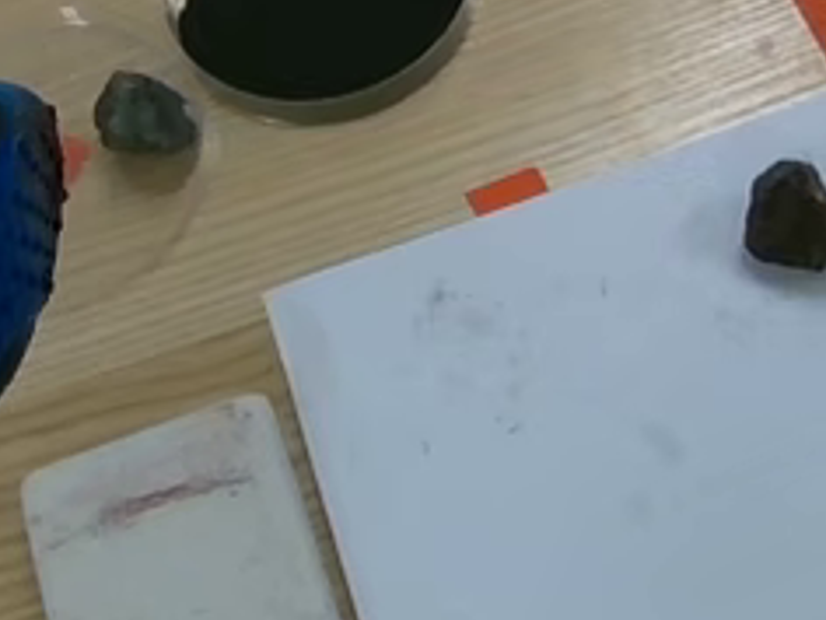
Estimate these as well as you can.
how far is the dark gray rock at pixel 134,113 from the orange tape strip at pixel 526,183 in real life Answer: About 10.3 cm apart.
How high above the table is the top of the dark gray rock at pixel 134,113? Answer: It reaches 2.2 cm.
